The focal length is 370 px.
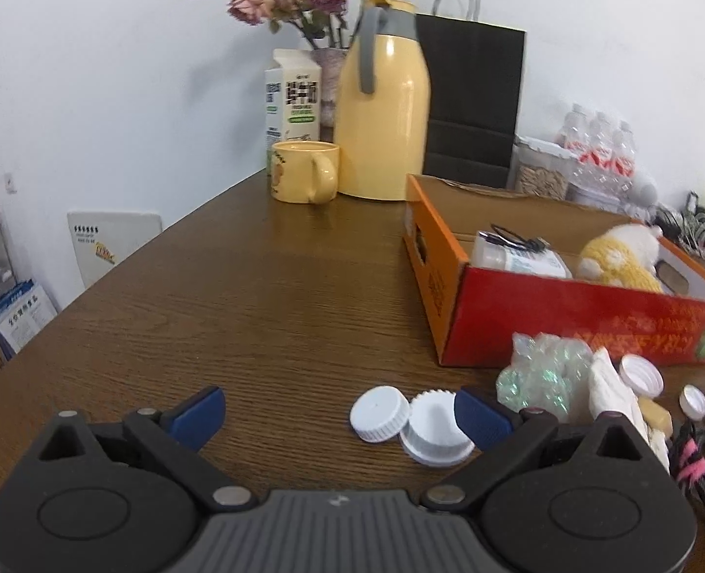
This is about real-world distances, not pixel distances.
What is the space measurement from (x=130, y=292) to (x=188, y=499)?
27.5 cm

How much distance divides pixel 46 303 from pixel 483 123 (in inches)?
62.32

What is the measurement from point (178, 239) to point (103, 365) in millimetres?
203

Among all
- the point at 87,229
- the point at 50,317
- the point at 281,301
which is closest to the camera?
the point at 281,301

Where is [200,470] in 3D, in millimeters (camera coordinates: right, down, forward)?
(-31, 38, 64)

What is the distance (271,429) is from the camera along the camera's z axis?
6.84 inches

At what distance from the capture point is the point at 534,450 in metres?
0.07

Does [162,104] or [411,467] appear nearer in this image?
[411,467]

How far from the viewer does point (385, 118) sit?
0.47 metres

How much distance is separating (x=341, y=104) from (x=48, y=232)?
3.916ft

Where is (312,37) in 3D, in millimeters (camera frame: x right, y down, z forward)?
(-66, -438, 531)

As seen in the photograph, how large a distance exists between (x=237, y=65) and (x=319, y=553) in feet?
2.83

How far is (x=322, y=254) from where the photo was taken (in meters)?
0.35

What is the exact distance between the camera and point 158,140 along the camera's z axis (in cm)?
78.0

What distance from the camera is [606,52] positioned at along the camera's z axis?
20.41 inches

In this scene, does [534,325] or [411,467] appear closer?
[411,467]

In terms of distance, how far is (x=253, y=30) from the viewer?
2.068 ft

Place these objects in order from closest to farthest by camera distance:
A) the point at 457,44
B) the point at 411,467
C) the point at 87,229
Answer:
the point at 411,467 → the point at 457,44 → the point at 87,229

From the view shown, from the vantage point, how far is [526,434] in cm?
8.0

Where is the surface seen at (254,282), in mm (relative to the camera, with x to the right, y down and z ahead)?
(-82, -4, 300)

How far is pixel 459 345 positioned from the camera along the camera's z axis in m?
0.21

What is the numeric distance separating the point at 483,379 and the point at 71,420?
214 millimetres

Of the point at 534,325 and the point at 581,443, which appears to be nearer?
the point at 581,443
